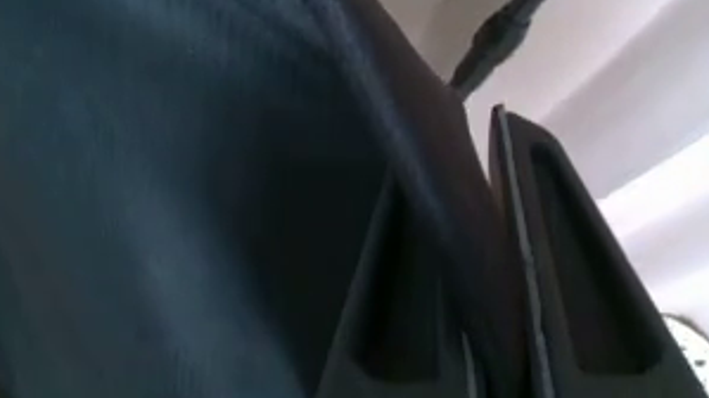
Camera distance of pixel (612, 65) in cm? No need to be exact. 88
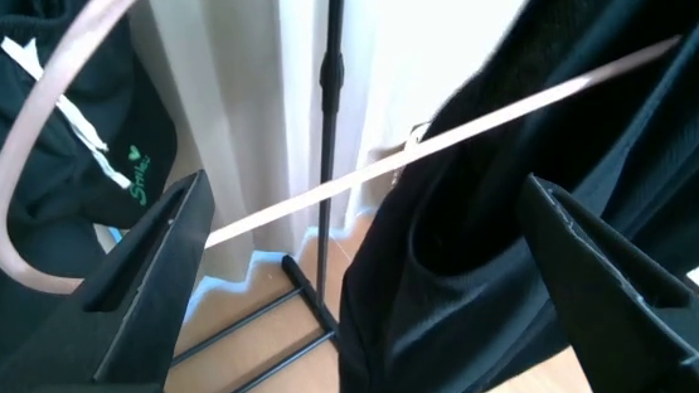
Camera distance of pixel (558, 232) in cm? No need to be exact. 14
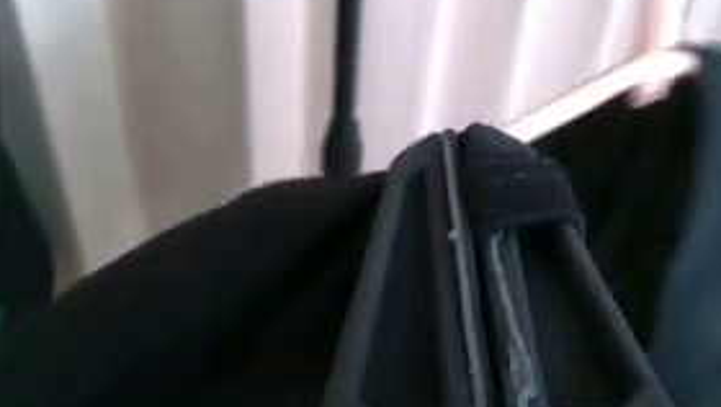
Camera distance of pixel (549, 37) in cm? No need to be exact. 112
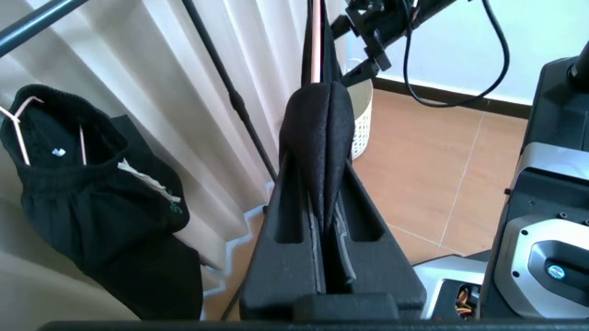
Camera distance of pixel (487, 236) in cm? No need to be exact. 123
